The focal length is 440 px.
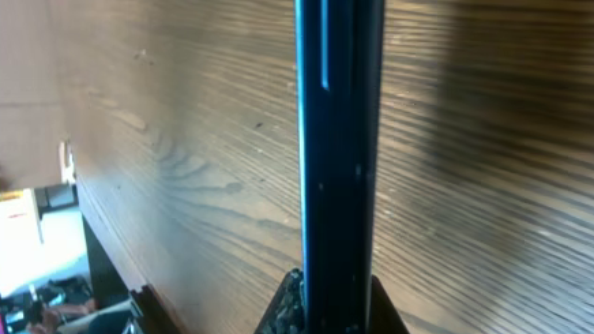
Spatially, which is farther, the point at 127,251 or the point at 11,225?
the point at 11,225

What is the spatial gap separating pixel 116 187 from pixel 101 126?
7.9 centimetres

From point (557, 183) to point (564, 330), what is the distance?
44 millimetres

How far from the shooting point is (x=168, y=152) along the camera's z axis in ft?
1.257

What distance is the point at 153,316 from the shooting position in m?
0.487

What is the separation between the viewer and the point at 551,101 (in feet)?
0.366

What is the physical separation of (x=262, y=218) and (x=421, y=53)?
153 millimetres

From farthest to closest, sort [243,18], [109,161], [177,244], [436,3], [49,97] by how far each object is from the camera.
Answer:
[49,97] → [109,161] → [177,244] → [243,18] → [436,3]

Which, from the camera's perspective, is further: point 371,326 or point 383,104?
point 383,104

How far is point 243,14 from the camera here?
0.237 m

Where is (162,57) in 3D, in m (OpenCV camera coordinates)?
(-0.103, -0.085, 0.352)

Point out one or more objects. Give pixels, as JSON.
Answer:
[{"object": "phone", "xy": [339, 96]}]

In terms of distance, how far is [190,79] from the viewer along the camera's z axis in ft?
1.037

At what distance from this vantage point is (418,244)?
0.164 metres

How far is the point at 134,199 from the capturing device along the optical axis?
51.1 cm

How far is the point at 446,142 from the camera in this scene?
0.144 meters

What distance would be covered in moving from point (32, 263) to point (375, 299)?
4046 millimetres

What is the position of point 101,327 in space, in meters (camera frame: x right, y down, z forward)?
(-0.768, 0.635, 1.901)
